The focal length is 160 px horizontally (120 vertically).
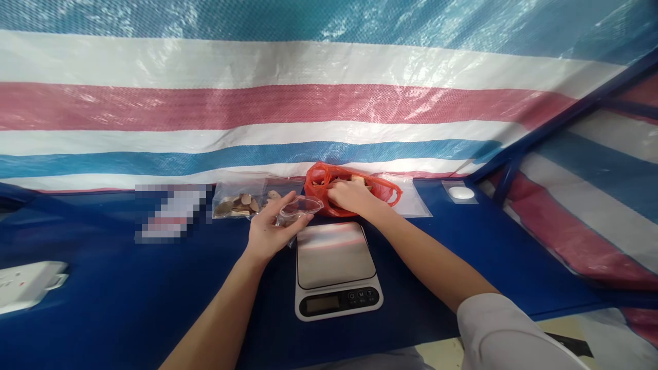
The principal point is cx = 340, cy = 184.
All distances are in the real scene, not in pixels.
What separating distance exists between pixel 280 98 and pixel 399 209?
38.7 cm

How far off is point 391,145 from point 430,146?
115mm

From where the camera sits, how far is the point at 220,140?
289 millimetres

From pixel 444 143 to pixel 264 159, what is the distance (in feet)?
1.450

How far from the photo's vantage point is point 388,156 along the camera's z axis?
40.7 centimetres

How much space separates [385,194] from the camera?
404 mm

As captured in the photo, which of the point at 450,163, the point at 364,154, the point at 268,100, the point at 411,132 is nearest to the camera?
the point at 268,100

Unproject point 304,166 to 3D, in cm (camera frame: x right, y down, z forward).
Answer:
(-9.2, -6.0, 41.7)

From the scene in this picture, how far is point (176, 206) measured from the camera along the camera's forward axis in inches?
13.70

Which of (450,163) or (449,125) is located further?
(450,163)

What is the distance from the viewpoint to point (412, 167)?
1.576 feet

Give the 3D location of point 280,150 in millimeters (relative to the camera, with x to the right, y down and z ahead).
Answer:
(-132, -100, 354)

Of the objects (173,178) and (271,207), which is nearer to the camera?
(271,207)

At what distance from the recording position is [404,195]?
1.458ft

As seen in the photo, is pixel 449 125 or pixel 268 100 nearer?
pixel 268 100

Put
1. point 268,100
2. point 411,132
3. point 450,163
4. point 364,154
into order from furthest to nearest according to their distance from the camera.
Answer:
point 450,163
point 364,154
point 411,132
point 268,100

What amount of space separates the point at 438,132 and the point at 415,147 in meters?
0.059

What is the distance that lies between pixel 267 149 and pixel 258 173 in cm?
10.5

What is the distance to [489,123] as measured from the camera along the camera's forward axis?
1.204ft

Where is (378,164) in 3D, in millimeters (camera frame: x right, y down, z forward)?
(101, -71, 437)

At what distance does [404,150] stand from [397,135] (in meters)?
0.074

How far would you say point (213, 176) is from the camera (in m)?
0.380

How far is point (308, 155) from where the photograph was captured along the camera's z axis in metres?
0.387
